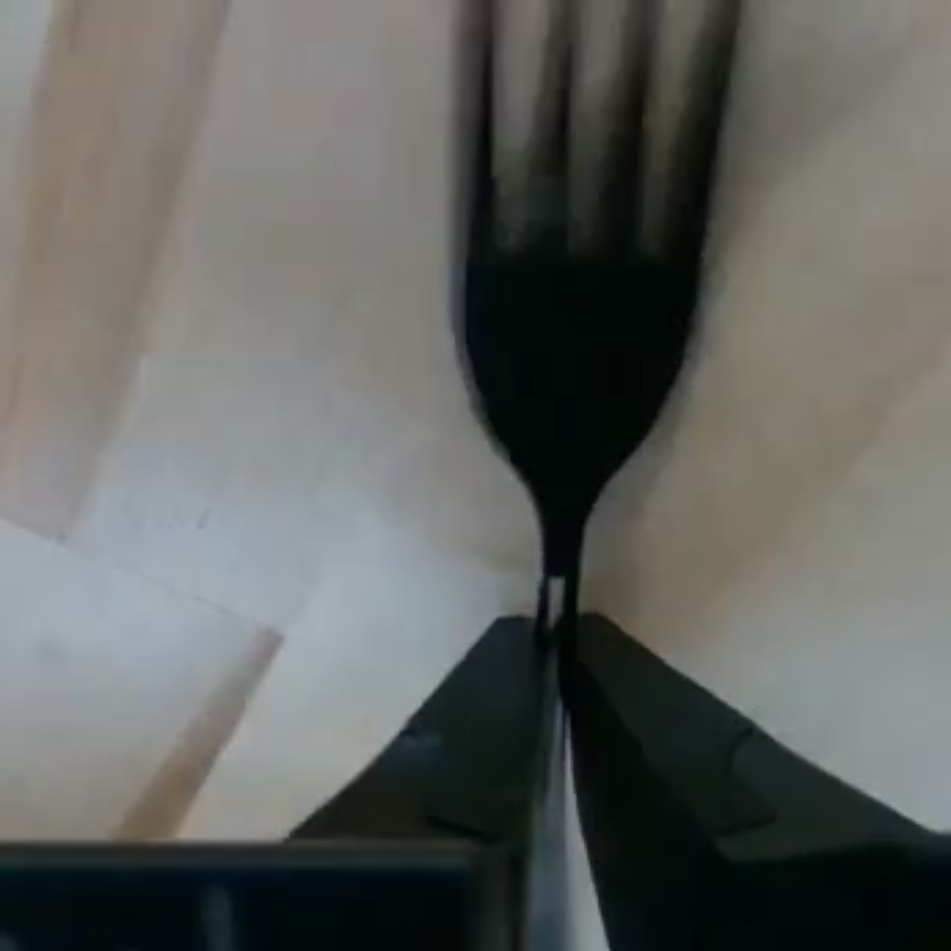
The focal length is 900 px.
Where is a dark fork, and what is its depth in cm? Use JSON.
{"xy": [580, 307], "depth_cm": 8.6}
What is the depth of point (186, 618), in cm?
11.1
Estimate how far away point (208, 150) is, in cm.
8.1
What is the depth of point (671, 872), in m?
0.067
